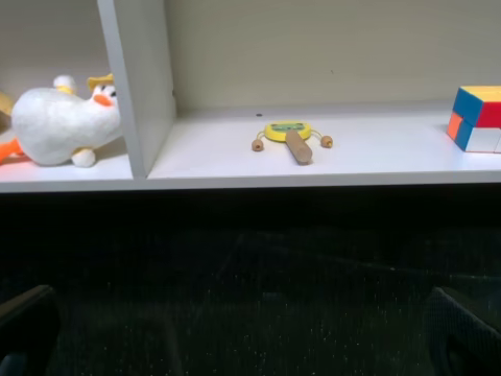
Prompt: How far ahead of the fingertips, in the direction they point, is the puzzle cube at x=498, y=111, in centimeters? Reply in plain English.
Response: The puzzle cube at x=498, y=111 lies ahead of the gripper tips, along the gripper axis, by 23.4 centimeters.

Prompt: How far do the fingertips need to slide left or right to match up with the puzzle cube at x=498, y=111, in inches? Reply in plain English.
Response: Measured sideways from the fingers, the position of the puzzle cube at x=498, y=111 is 9.6 inches right.

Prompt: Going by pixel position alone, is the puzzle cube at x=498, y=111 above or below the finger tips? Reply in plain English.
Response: The puzzle cube at x=498, y=111 appears above the finger tips in the 2D image.

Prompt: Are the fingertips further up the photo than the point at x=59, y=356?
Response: Yes.

